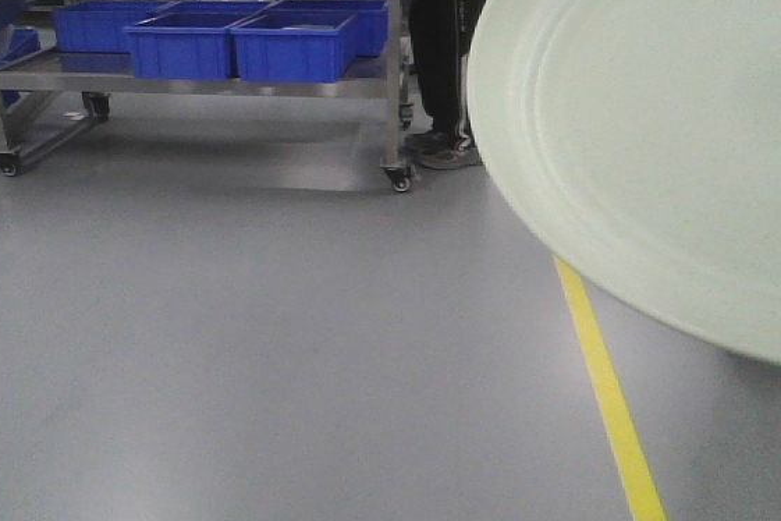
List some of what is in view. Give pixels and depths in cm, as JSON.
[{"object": "pale green round plate", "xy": [625, 67], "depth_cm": 26.9}]
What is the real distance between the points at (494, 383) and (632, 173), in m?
1.307
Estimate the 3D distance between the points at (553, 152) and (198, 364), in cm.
140.3
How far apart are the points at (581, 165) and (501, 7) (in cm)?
7.5
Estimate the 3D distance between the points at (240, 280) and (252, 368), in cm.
38.0
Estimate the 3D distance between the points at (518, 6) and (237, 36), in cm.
202.2
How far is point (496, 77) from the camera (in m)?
0.273
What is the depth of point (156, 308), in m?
1.773
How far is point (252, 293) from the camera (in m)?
1.824
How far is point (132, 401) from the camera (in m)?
1.451
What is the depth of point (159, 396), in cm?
146.9
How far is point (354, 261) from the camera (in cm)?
196.8
